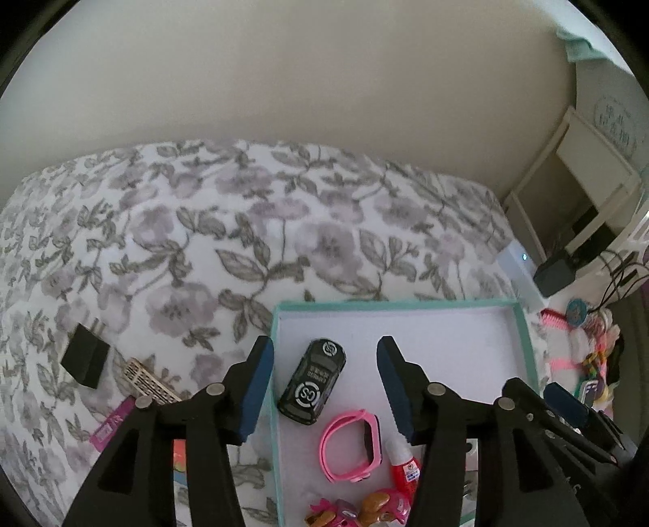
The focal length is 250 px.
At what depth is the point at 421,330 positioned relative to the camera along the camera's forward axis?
0.233 m

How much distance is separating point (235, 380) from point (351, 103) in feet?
1.350

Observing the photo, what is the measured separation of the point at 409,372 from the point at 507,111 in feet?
1.691

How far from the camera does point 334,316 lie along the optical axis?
0.726ft

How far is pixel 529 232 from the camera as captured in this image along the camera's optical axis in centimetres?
37.9

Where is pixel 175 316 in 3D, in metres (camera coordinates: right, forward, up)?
(-0.139, 0.203, -0.036)

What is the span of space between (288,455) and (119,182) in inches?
16.80

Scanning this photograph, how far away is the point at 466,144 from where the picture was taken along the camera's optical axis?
37.1cm

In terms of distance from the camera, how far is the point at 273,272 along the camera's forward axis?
241 millimetres

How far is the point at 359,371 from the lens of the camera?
0.675 feet

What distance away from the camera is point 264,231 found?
0.253 m

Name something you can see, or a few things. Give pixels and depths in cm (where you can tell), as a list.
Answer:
- pink stick (112,424)
- black charger (85,357)
- black toy car (312,381): 17.0 cm
- patterned bar (148,381): 15.8 cm
- pink watch (353,444): 17.3 cm
- teal-rimmed white tray (396,306): 21.9 cm

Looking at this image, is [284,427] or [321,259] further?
[321,259]

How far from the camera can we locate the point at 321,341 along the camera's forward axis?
0.652 ft

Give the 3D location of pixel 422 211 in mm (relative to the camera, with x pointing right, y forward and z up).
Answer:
(137, 320, 93)

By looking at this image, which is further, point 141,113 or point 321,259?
point 141,113

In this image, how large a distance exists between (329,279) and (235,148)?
25.9 cm
